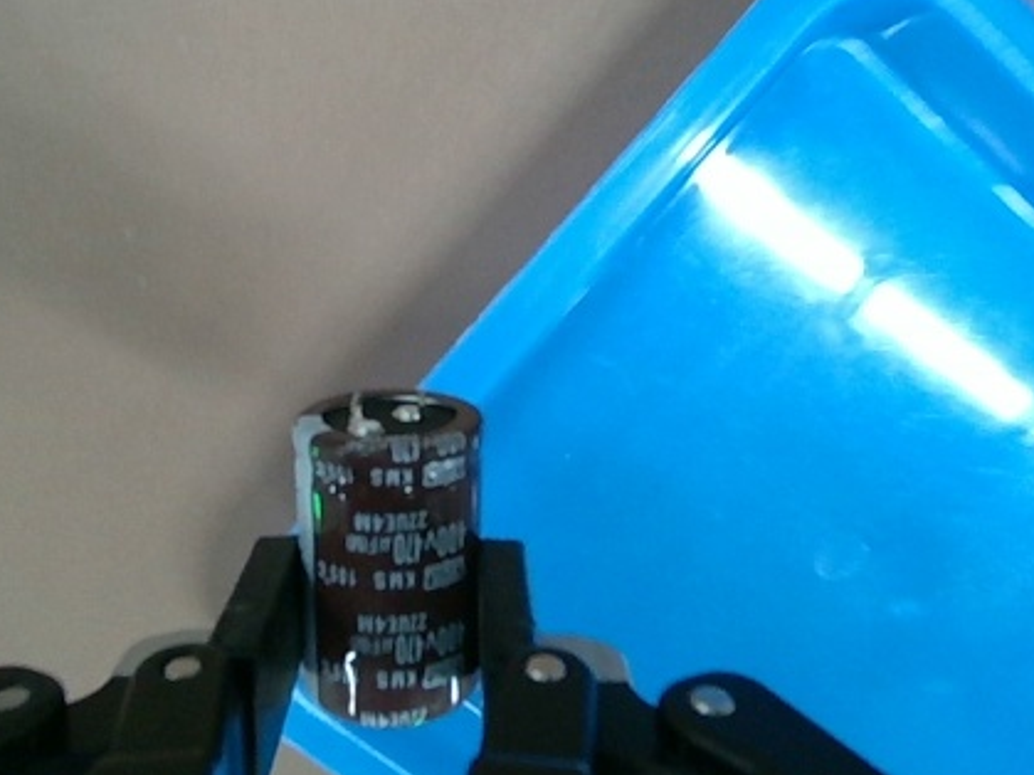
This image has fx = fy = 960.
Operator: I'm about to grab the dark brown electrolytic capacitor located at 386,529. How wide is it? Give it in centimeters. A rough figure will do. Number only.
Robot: 3
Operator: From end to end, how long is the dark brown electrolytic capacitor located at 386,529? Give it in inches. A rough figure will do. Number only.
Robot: 2
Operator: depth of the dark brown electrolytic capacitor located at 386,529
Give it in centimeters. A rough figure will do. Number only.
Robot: 14
